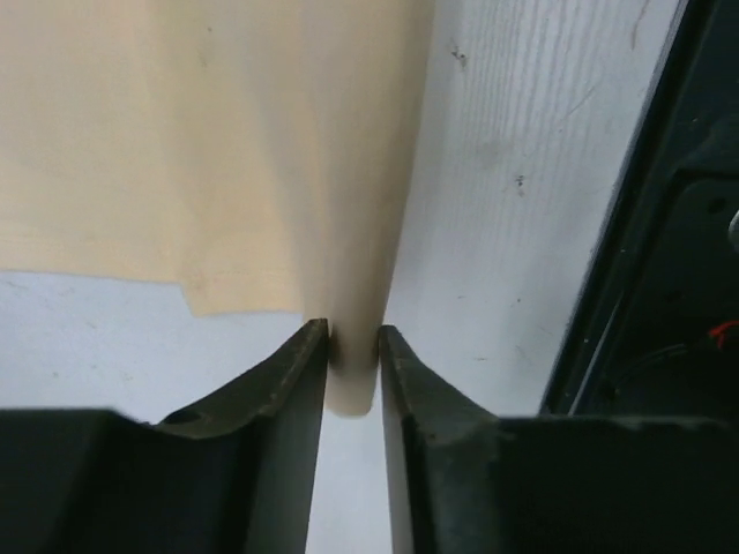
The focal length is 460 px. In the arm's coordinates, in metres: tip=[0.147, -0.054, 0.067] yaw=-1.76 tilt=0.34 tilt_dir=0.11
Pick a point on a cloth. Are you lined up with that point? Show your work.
Cloth: pixel (214, 147)
Spot straight below the gripper: (359, 300)
Error right in the image ≈ -0.064 m
Error up in the image ≈ 0.043 m
Image right, in the arm's axes = (cos(yaw), sin(yaw)) = (cos(-1.76), sin(-1.76)) = (-0.188, -0.982)
Image up, in the arm's axes = (-sin(yaw), cos(yaw)) = (0.982, -0.188)
Move = error right × image right + error up × image up = -0.064 × (-0.188, -0.982) + 0.043 × (0.982, -0.188) = (0.054, 0.055) m
Goal = tip + move = (0.147, -0.054) + (0.054, 0.055) = (0.201, 0.001) m
Distance to move = √(0.054² + 0.055²) = 0.077 m
Lined up (within 0.02 m)? 0.077 ≥ 0.02, so no
